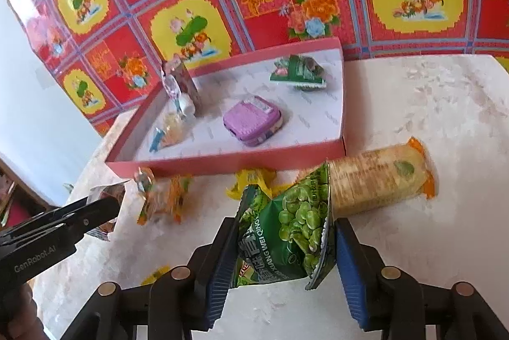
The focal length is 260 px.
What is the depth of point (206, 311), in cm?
6.3
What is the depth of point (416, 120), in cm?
20.4
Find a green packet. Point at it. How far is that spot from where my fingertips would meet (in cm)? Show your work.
Where the fingertips would meet: pixel (290, 228), depth ≈ 12.9 cm
Green packet: pixel (286, 234), depth ≈ 10.7 cm
Ahead = object depth - fingertip depth = 10.7 - 12.9 = -2.2 cm
Right of the fingertips ≈ -0.2 cm
Down from the fingertips ≈ -0.3 cm
Total distance = √(ahead² + right² + down²) = √((-2.2)² + (-0.2)² + (-0.3)²) = 2.2 cm
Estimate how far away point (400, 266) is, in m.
0.14
